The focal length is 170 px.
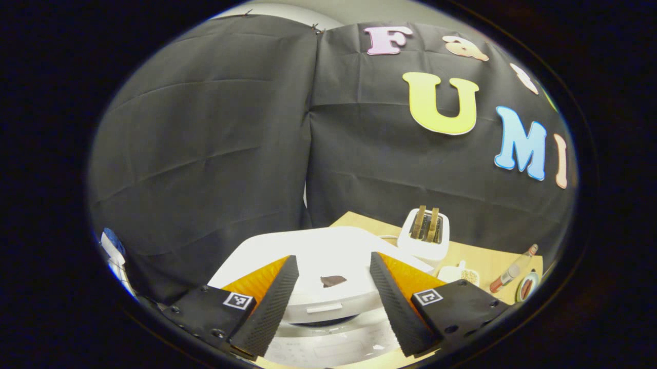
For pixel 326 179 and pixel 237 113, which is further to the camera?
pixel 326 179

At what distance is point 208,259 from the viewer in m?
0.500

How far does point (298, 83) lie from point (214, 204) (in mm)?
635

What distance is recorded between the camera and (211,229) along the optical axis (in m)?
0.501

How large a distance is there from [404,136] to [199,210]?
800mm

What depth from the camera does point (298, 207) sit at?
29.68 inches

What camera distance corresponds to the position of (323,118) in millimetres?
651

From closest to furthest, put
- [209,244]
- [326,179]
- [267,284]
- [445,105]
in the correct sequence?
[267,284]
[445,105]
[209,244]
[326,179]

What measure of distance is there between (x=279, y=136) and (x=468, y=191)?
746 mm

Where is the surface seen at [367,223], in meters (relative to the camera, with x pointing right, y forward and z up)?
(0.153, 0.652, -0.170)

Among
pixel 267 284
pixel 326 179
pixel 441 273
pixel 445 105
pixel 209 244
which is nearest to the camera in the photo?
pixel 267 284

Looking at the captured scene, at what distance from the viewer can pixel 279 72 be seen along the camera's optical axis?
0.474 m

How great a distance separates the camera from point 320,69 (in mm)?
557

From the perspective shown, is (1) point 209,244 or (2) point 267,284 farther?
(1) point 209,244

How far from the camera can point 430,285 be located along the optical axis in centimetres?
7.4

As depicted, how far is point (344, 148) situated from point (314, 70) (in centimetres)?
44.6

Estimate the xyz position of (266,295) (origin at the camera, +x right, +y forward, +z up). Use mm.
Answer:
(-39, 74, -76)

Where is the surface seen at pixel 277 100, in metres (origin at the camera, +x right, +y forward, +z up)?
(-0.203, 0.524, 0.377)

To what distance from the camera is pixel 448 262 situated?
38.9cm

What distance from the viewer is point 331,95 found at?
23.23 inches

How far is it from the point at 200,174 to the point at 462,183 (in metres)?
0.900

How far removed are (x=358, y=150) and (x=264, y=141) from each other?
361mm

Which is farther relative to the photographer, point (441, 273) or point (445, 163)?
point (445, 163)
